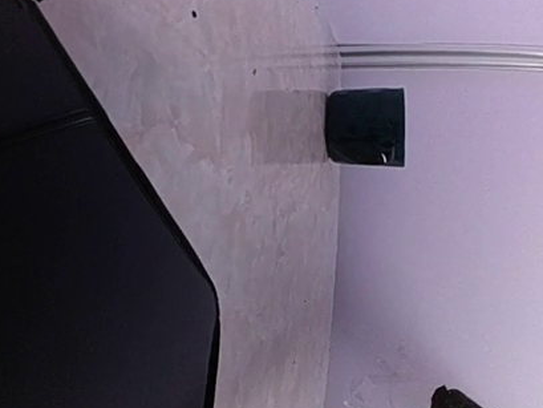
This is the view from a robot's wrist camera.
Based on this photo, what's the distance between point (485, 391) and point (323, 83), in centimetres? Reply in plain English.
In the real scene, point (485, 391) and point (323, 83) are separated by 51.4 cm, point to point.
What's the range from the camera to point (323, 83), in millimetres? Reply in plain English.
The depth of point (323, 83) is 493 mm.
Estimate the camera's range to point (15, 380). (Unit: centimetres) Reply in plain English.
The estimated depth of point (15, 380) from the camera is 7.8 cm.
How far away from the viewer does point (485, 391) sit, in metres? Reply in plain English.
In camera coordinates, point (485, 391) has a depth of 0.631 m.
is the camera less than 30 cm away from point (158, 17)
yep
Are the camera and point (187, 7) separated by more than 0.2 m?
nope
